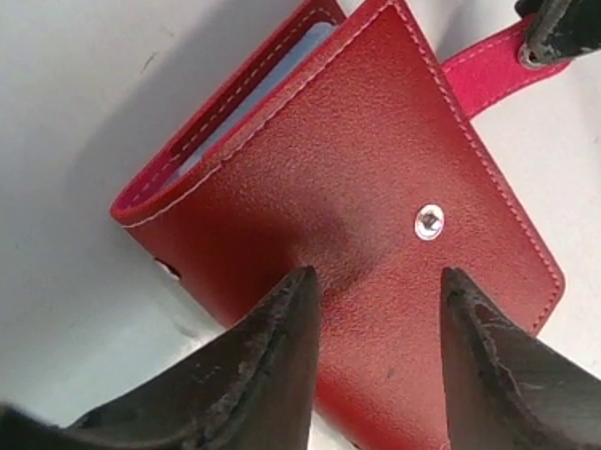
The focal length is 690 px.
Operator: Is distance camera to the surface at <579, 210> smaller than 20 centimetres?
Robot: No.
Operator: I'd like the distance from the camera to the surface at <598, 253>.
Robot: 26.1 centimetres.
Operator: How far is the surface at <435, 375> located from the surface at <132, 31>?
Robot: 10.9 centimetres.
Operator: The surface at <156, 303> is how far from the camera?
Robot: 15.0 centimetres.
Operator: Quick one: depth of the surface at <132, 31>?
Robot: 14.3 centimetres.
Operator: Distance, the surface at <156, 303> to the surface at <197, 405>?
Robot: 7.3 centimetres.
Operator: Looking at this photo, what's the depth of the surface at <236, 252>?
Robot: 14.2 centimetres.
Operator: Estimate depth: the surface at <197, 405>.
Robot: 8.0 centimetres.
